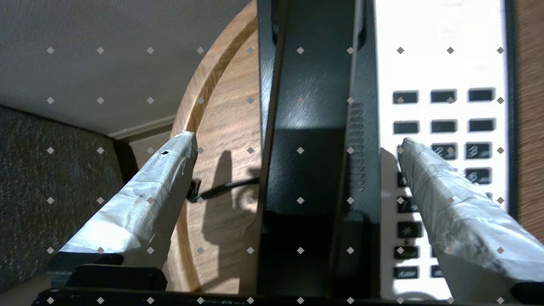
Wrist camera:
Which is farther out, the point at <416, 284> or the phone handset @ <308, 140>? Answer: the point at <416, 284>
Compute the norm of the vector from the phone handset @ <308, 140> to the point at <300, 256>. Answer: 4.8 centimeters
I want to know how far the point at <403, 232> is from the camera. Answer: 15.8 centimeters
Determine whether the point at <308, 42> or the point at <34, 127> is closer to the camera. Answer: the point at <308, 42>
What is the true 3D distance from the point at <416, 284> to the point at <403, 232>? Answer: 3.4 centimeters
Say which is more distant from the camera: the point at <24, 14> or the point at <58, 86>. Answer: the point at <58, 86>
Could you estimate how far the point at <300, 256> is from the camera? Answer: 11.5 centimeters
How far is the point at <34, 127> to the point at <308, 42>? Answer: 53.0 centimeters
